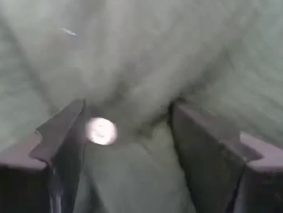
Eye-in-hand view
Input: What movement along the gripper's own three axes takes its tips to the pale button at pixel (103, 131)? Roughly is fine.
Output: 1 centimeter left, 1 centimeter down, 0 centimeters back
